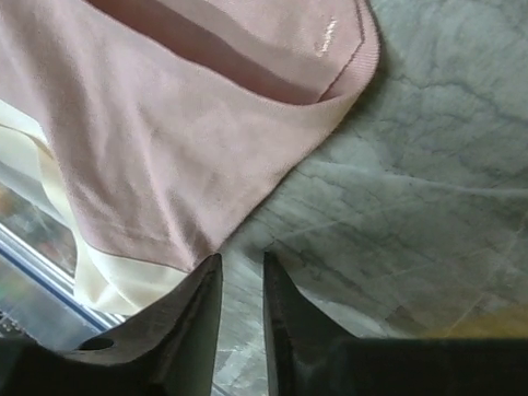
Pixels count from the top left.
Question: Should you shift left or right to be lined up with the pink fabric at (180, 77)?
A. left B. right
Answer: A

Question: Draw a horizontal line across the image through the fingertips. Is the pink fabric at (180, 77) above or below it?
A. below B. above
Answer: B

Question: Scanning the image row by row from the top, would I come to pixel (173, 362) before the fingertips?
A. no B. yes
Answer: A

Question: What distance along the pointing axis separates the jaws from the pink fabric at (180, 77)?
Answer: 0.9 cm.

